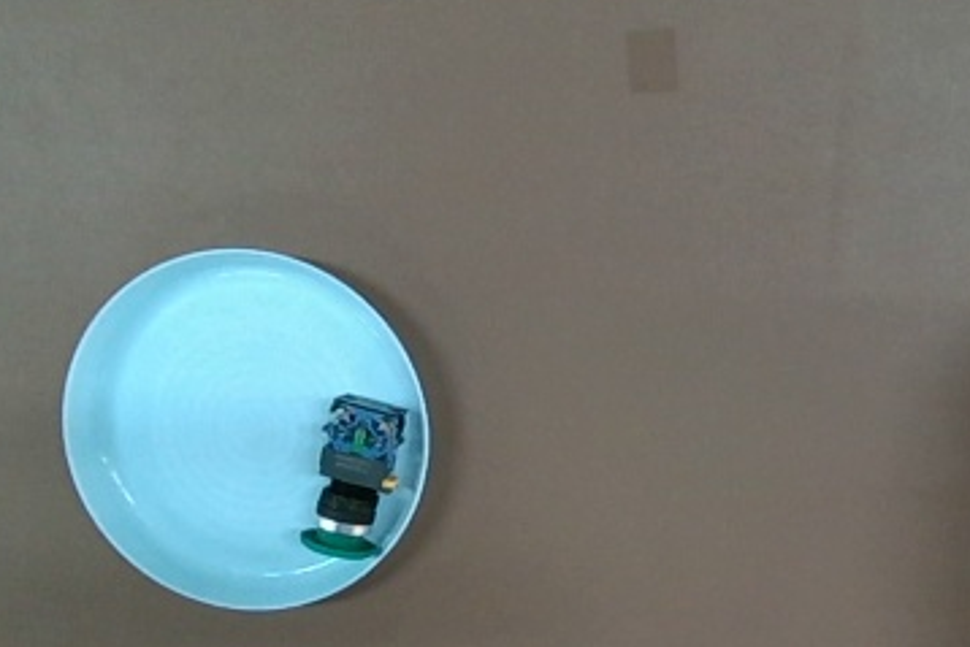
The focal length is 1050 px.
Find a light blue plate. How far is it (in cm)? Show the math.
Pixel: (209, 369)
Opposite edges: (63, 429), (426, 429)
Size in the image = 426 - 63 = 363 px
Actual size ~ 18.2 cm
Depth = focal length * actual size / size in the image = 1050 * 18.2 / 363 = 52.6 cm
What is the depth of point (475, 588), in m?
0.56
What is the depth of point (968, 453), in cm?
54.2
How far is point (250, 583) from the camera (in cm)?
54.9
